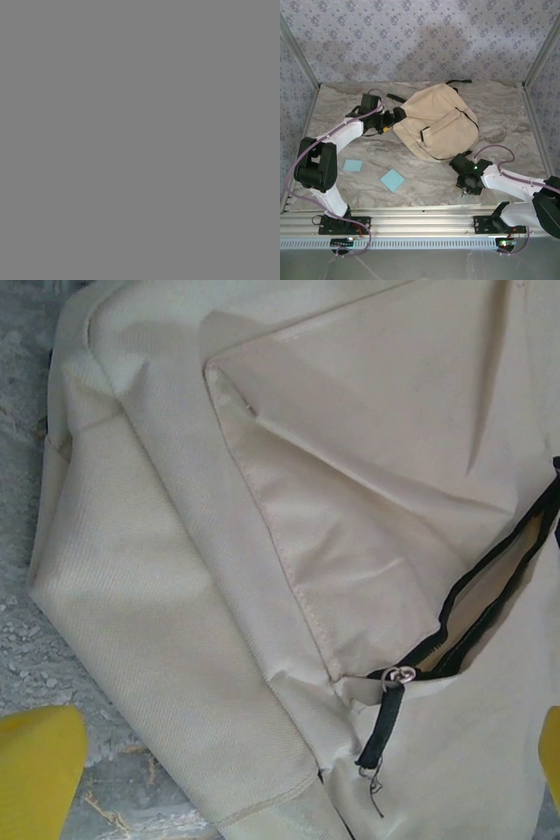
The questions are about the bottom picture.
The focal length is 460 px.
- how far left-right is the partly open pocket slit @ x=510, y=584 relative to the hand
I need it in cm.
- 12 centimeters to the right
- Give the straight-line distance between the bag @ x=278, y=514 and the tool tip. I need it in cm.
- 10 centimeters
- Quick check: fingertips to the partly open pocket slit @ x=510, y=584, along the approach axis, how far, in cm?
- 17 centimeters
